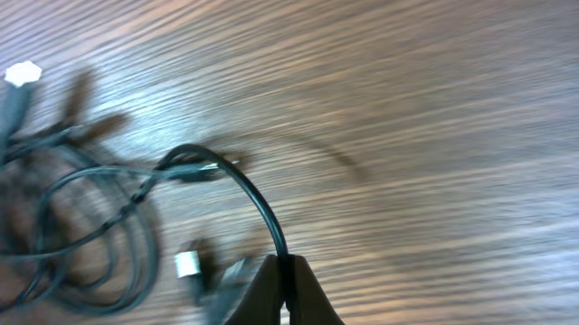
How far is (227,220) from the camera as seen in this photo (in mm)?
137

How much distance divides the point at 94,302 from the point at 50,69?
0.128 m

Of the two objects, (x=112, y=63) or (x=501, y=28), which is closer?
(x=501, y=28)

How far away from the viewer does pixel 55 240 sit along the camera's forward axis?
16.2 centimetres

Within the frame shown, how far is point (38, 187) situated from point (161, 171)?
0.254 ft

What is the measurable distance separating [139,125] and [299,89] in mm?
77

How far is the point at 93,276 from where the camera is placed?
0.529ft

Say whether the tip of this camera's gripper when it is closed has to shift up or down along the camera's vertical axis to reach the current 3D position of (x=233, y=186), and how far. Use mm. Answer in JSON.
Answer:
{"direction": "up", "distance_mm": 24}

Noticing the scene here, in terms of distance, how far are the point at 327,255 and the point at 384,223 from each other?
0.029 metres

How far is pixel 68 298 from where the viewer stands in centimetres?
16.8

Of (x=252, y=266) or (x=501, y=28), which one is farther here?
(x=252, y=266)

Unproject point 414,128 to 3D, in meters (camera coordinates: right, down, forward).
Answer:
(0.049, -0.013, 0.113)

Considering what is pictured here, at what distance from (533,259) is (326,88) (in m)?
0.105

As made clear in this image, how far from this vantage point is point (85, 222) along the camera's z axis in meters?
0.155

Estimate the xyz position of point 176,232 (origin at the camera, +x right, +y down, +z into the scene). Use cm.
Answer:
(-5.4, 3.5, 14.4)

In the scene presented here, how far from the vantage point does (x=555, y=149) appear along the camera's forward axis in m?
0.104

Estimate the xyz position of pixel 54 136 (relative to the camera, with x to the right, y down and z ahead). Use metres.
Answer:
(-0.118, -0.013, 0.148)

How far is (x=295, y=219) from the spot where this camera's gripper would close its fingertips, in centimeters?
3.7

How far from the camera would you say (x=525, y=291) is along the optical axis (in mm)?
116

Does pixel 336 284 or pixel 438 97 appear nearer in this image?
pixel 438 97

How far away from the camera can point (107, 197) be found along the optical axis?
5.86 inches

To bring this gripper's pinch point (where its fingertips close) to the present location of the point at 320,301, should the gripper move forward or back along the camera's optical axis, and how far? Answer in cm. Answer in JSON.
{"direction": "back", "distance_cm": 3.1}

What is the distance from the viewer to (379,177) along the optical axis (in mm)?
119

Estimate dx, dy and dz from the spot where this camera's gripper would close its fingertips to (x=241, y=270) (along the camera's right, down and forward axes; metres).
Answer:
(-0.022, 0.018, 0.046)

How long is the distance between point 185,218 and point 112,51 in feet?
0.275
